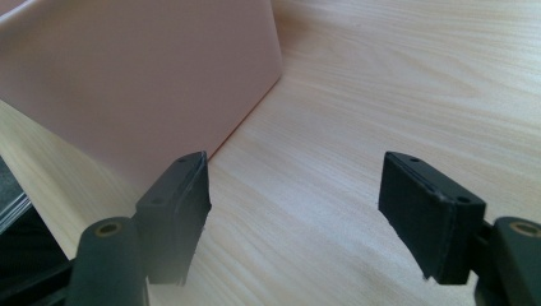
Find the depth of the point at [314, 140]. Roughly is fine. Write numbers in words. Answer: one hundred eighty-seven millimetres
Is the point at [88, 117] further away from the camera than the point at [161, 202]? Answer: yes
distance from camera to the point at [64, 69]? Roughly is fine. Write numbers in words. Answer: one hundred nine millimetres
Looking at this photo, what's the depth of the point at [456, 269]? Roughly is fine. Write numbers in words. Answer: seventy-one millimetres
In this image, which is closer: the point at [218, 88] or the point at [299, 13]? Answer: the point at [218, 88]
